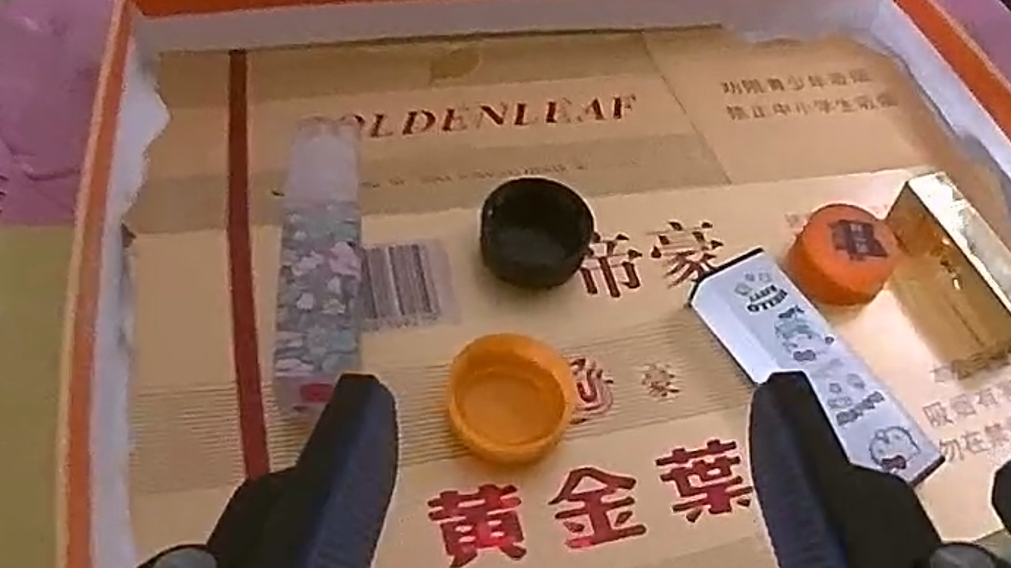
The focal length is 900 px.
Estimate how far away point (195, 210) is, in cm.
23.9
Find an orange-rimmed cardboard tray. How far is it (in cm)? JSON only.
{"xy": [109, 253], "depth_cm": 20.8}
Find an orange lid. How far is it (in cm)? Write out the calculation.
Pixel: (850, 253)
Edges: (806, 220), (879, 294)
Size in the image = √((879 − 806)² + (294 − 220)²) = 104 px
Real size ≈ 3.1 cm
Distance from the camera = focal length × real size ÷ size in the image = 900 × 3.1 ÷ 104 = 26.8 cm
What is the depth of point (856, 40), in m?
0.36
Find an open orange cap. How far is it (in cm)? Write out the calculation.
Pixel: (511, 393)
Edges: (448, 378), (567, 426)
Size in the image = √((567 − 448)² + (426 − 378)²) = 128 px
Real size ≈ 3.0 cm
Distance from the camera = focal length × real size ÷ size in the image = 900 × 3.0 ÷ 128 = 21.1 cm
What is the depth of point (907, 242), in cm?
27.4
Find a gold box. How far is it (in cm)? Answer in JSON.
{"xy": [972, 275], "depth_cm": 25.1}
